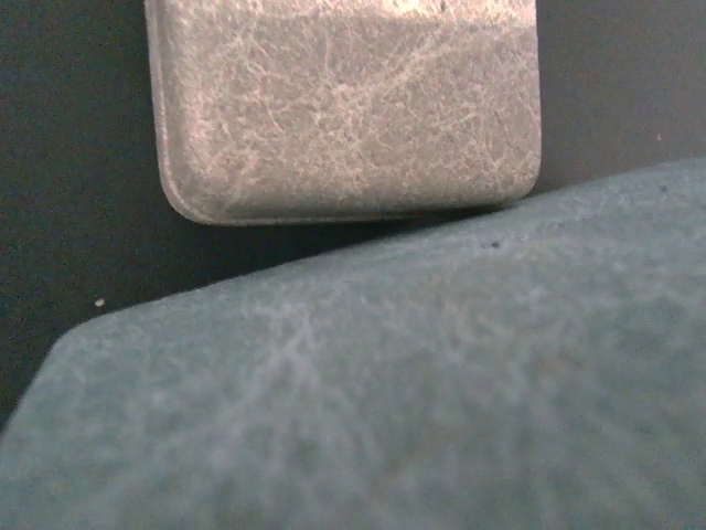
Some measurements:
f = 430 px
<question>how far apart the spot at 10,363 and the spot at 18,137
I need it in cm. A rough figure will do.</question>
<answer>roughly 4 centimetres</answer>
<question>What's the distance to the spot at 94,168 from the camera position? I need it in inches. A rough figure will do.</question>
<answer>roughly 3 inches</answer>
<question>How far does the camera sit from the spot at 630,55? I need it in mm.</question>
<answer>roughly 150 millimetres</answer>
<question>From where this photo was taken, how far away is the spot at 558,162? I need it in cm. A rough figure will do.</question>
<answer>roughly 13 centimetres</answer>
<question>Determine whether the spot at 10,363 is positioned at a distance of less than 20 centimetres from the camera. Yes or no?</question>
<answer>yes</answer>
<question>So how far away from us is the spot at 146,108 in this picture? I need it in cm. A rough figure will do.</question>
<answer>roughly 8 centimetres</answer>
